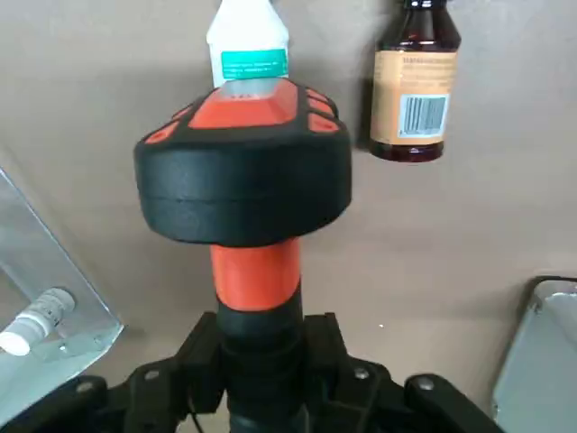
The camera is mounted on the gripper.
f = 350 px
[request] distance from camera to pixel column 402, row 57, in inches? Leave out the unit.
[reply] 7.0
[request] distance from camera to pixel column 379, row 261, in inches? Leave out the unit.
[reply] 11.1
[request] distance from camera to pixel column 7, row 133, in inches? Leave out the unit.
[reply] 10.4
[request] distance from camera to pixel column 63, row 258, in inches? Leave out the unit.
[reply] 12.5
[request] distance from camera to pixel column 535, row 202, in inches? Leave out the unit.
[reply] 9.6
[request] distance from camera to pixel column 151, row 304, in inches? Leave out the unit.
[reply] 13.1
